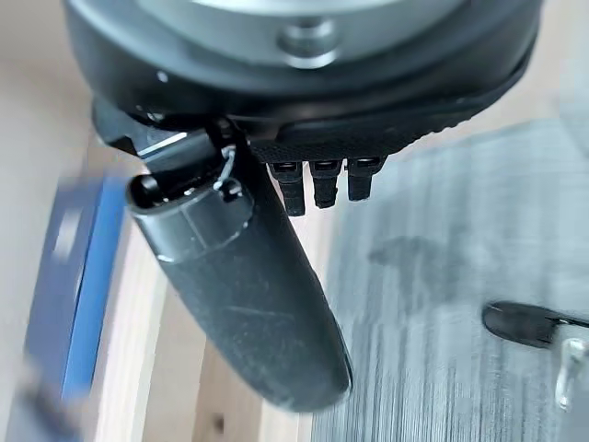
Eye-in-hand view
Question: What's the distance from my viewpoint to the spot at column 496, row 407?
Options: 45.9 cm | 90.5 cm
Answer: 45.9 cm

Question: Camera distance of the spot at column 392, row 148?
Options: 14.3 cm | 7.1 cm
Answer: 7.1 cm

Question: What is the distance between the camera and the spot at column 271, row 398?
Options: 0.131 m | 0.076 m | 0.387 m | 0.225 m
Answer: 0.076 m

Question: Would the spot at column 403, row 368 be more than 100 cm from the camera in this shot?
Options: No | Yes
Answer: No

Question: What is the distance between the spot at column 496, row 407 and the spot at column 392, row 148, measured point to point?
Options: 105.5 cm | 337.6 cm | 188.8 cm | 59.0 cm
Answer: 59.0 cm

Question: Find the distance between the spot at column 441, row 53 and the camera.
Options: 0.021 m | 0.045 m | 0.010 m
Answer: 0.045 m

